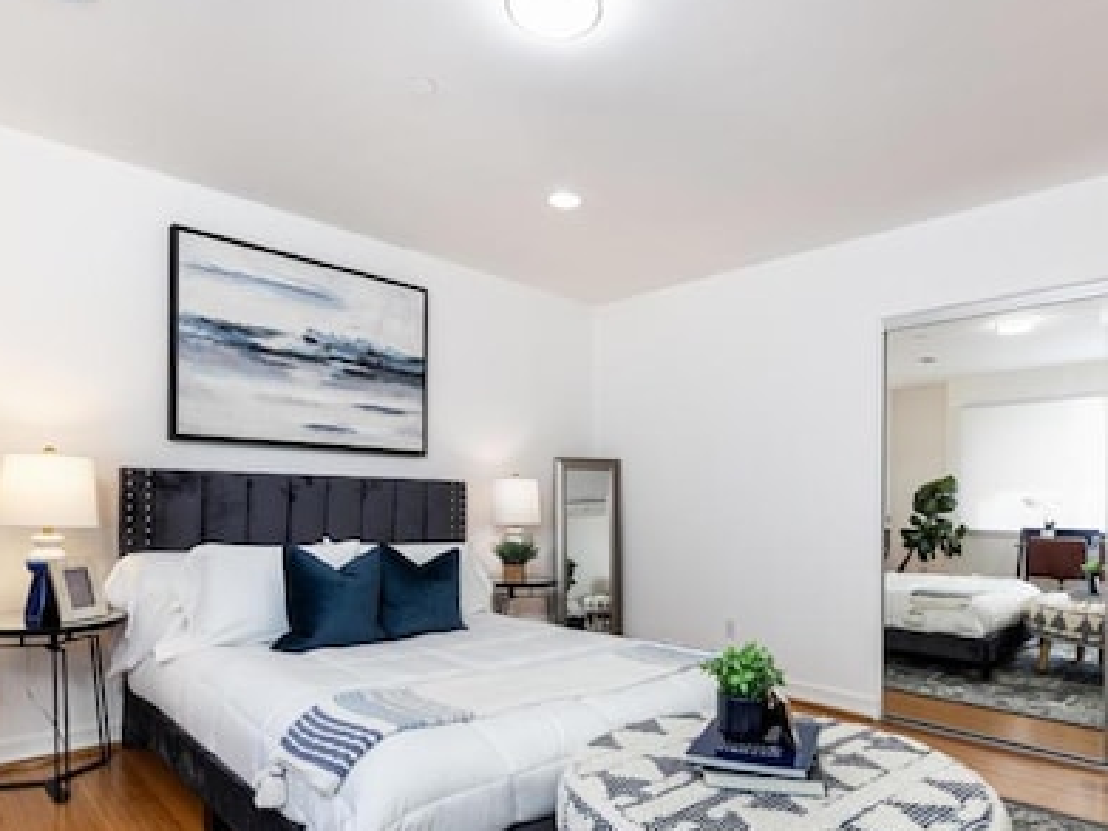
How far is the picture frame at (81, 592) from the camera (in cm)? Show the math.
Opposite edges: (66, 559), (79, 623)
Real size ≈ 27.1 cm
Apparent size = sqrt((79 - 66)^2 + (623 - 559)^2) = 65 px
Focal length ≈ 730 px
Distance = focal length * real size / apparent size = 730 * 27.1 / 65 = 304.4 cm
